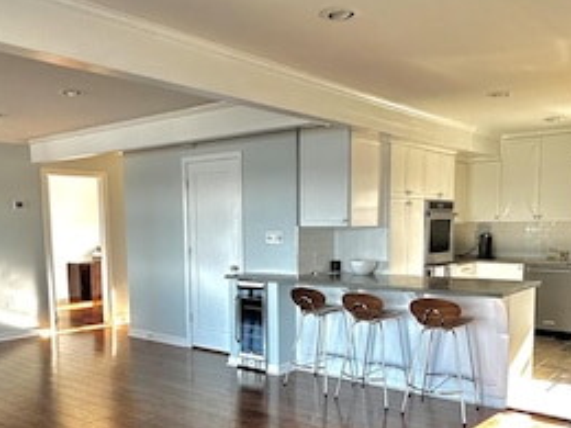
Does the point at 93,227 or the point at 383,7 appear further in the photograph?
the point at 93,227

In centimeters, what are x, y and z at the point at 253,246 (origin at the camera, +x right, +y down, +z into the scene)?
(-35, 38, 614)

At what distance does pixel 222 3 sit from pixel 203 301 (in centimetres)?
417

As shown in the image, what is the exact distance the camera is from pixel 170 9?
3198mm

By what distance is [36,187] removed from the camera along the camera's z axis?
7.72 m

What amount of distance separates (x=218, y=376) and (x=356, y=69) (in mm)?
2986

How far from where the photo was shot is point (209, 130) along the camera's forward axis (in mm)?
5863

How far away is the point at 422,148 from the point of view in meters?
6.62

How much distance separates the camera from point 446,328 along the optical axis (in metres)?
4.23

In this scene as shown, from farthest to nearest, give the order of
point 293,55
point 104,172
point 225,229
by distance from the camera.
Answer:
1. point 104,172
2. point 225,229
3. point 293,55

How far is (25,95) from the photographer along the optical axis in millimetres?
4946

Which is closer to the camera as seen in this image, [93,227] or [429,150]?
[429,150]

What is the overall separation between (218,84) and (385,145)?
8.42 ft

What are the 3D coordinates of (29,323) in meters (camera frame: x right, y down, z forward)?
(-3.39, 1.48, 7.49)

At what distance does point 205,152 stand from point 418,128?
2.30 meters

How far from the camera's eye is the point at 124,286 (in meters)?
8.50

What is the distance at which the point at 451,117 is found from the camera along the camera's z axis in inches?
263

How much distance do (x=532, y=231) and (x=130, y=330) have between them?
548 centimetres

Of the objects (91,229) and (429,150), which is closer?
(429,150)

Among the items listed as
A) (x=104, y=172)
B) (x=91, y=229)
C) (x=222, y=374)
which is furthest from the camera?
(x=91, y=229)

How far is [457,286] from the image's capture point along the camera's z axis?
4.79 meters

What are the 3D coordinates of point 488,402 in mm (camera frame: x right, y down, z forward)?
(1579, 1493, 4455)

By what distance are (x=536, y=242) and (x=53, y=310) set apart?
6410 mm
